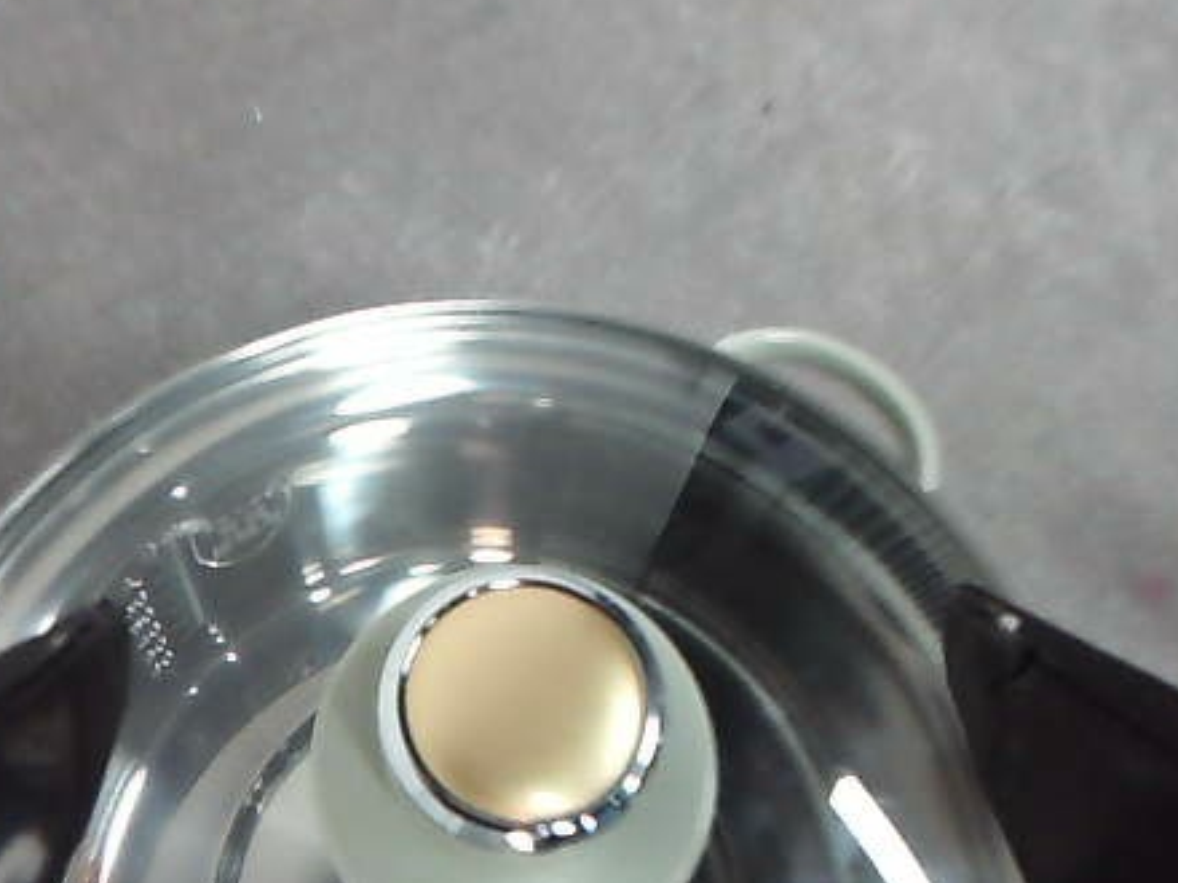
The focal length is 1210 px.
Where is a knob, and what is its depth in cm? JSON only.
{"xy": [520, 771], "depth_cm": 19.2}
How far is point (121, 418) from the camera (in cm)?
28.4
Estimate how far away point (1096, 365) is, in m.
0.485
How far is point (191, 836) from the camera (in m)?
0.298
